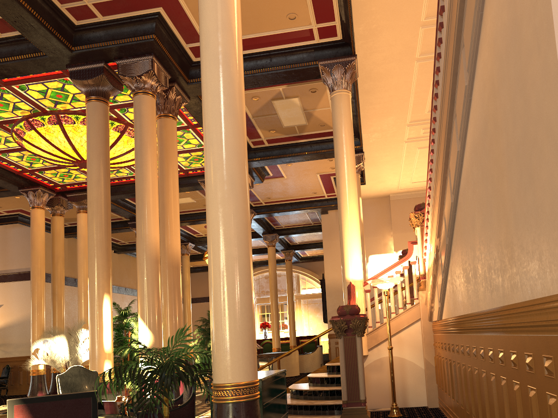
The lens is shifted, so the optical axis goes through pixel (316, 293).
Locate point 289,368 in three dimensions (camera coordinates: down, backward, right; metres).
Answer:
(2.47, -15.47, -0.84)

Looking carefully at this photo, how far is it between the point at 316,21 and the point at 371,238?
10.7 meters

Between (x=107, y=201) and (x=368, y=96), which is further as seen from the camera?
(x=368, y=96)

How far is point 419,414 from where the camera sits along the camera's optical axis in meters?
6.90

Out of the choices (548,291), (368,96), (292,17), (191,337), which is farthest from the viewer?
(191,337)

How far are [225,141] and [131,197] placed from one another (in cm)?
1198

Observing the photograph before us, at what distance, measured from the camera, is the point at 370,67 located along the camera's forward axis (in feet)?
29.9

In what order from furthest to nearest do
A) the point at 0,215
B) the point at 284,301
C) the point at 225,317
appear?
the point at 284,301 > the point at 0,215 > the point at 225,317

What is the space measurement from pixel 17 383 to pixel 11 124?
10144 mm

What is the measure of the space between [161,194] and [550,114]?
7263mm

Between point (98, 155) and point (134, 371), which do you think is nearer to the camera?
point (134, 371)

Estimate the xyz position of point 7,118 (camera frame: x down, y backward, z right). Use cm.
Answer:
(-361, -976, -640)

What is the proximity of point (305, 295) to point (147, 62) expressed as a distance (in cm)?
2200

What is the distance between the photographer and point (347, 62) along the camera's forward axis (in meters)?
7.98

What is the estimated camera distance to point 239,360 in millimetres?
3574

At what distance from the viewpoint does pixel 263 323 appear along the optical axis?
87.1 feet

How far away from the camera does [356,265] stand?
7795 millimetres

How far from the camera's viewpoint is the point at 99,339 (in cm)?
738

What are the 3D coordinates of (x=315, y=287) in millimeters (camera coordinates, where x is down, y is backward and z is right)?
(-382, -29138, -71)

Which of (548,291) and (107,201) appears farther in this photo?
(107,201)

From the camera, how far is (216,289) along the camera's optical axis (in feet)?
11.9

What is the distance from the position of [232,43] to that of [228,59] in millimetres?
151

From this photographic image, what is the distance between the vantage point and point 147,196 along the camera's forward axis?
24.6ft
